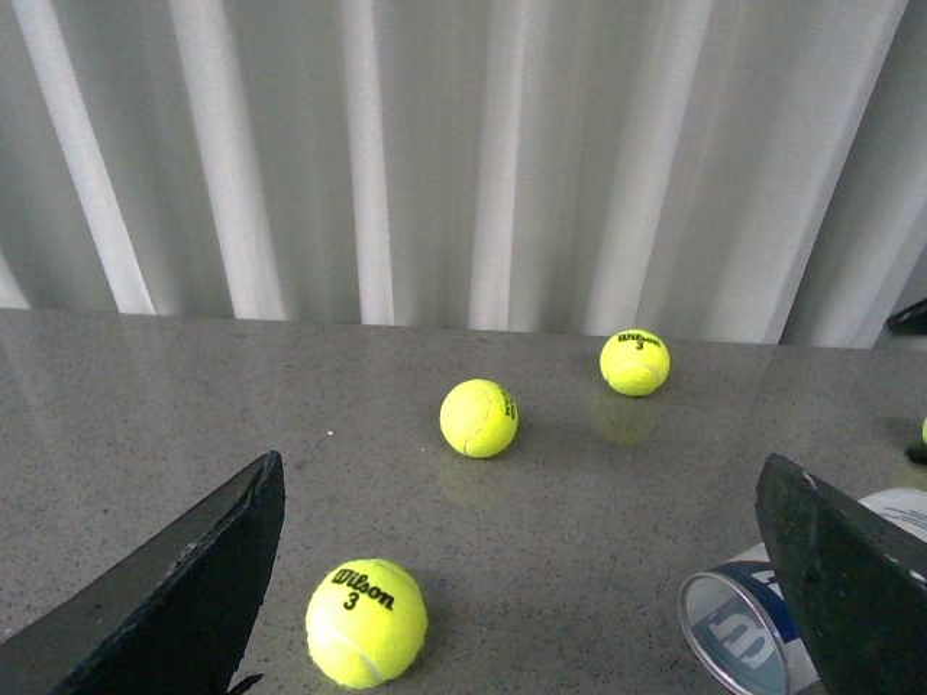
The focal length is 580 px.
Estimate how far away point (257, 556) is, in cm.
8.9
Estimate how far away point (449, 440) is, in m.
0.490
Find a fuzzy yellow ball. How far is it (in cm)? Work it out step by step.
Pixel: (365, 614)
Endpoints: (306, 624), (426, 624)
Apparent span = 426 − 306 = 120 px
Actual span ≈ 6.5 cm
Depth = focal length × actual span ÷ apparent span = 580 × 6.5 ÷ 120 = 31.4 cm
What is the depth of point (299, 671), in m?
0.335
